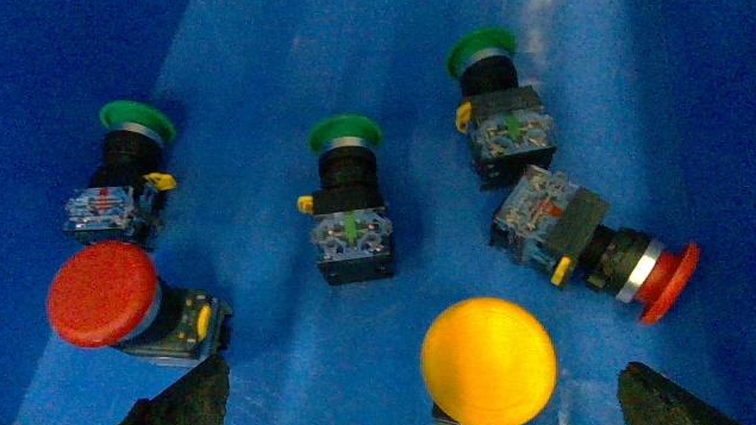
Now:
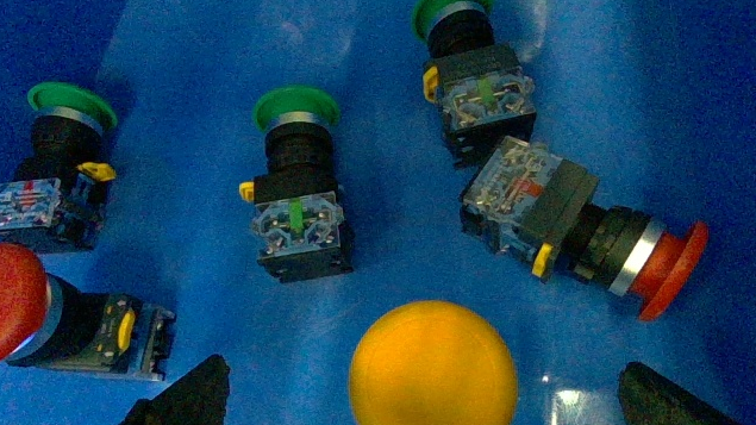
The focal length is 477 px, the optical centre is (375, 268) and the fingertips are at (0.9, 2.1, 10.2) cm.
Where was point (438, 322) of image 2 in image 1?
[493, 313]
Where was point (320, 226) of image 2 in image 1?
[372, 236]
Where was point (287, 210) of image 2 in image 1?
[342, 221]
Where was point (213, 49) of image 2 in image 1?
[260, 75]
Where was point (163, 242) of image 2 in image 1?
[219, 245]
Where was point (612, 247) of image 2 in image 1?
[621, 261]
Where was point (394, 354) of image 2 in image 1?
[461, 337]
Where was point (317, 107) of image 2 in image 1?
[365, 133]
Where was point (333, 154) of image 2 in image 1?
[376, 173]
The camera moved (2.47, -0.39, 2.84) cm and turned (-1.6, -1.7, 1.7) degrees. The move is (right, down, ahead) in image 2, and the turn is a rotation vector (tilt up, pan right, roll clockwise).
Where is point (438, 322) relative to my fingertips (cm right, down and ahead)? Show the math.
Match in image 1: (493, 313)
Lens distortion: small
Without the rotation = (493, 313) rotated by (1.6, 1.7, -1.7) degrees = (509, 296)
Parallax in x = 509 - 438 = 71 px
Pixels from centre = 509 - 375 = 134 px
Depth = (focal length * move right - pixels from centre * move ahead) / parallax = (477 * 2.47 - 134 * 2.84) / 71 = (1178.19 - 380.56) / 71 = 797.63 / 71 = 11.2 cm
Right of the camera = (x - centre x) * depth / focal length = (438 - 375) * 11.2 / 477 = 1.5 cm
Down from the camera = (y - centre y) * depth / focal length = (322 - 268) * 11.2 / 477 = 1.3 cm
Offset = (right, down, depth) - fingertips = (1.5, 1.3, 11.2) - (0.9, 2.1, 10.2) = (0.6, -0.8, 1.0) cm
If I closed now, would that point be between the fingertips? maybe
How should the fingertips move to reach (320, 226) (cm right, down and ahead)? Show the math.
Match in image 1: (372, 236)
Lens distortion: small
Without the rotation = (372, 236) rotated by (1.6, 1.7, -1.7) degrees = (385, 222)
Parallax in x = 385 - 320 = 65 px
Pixels from centre = 385 - 375 = 10 px
Depth = (focal length * move right - pixels from centre * move ahead) / parallax = (477 * 2.47 - 10 * 2.84) / 65 = (1178.19 - 28.4) / 65 = 1149.79 / 65 = 17.7 cm
Right of the camera = (x - centre x) * depth / focal length = (320 - 375) * 17.7 / 477 = -2.0 cm
Down from the camera = (y - centre y) * depth / focal length = (226 - 268) * 17.7 / 477 = -1.6 cm
Offset = (right, down, depth) - fingertips = (-2.0, -1.6, 17.7) - (0.9, 2.1, 10.2) = (-2.9, -3.7, 7.5) cm
If I closed now, would that point be between the fingertips? no
